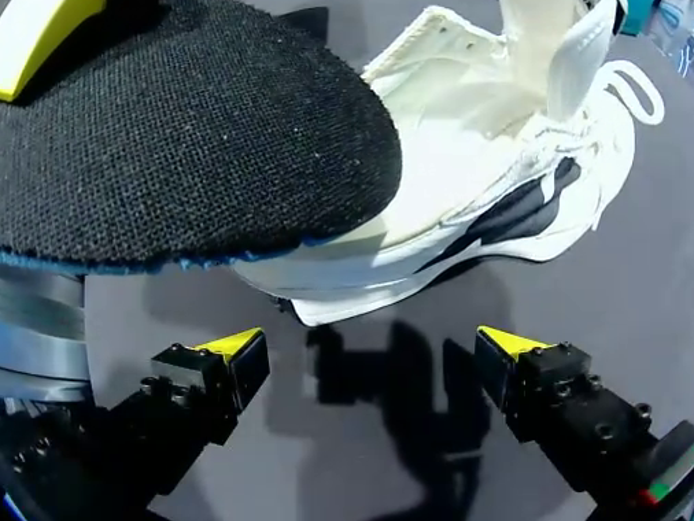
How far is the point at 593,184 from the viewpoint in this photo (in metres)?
0.12

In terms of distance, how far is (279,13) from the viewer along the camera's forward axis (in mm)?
308

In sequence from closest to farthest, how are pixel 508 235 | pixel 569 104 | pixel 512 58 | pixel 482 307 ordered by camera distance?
pixel 569 104, pixel 512 58, pixel 508 235, pixel 482 307

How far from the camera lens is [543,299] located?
0.502ft

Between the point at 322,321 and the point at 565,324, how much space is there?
0.15 meters

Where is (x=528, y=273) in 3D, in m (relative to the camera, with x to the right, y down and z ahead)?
(0.115, 0.011, 0.159)

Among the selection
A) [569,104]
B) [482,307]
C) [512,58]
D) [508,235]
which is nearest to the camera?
[569,104]

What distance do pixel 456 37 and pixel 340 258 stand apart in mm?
100

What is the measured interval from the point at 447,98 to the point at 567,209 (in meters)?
0.09

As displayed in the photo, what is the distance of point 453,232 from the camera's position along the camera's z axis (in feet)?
0.30

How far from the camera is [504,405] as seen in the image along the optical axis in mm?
81

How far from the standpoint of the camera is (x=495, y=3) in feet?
0.80

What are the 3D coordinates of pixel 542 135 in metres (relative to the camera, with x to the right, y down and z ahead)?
(0.056, -0.035, 0.064)

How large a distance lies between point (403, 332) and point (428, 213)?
0.10m

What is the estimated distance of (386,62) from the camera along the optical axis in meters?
0.10

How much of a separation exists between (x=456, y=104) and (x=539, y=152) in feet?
0.27

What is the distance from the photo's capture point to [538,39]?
0.07 metres

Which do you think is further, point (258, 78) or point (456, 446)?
point (456, 446)

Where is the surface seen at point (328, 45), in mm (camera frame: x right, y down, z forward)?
(-25, -232, 255)

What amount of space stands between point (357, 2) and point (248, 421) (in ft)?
1.58

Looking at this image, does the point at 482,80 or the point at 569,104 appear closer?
the point at 569,104

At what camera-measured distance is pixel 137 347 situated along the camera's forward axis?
197mm

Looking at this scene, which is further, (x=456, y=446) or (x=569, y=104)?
(x=456, y=446)
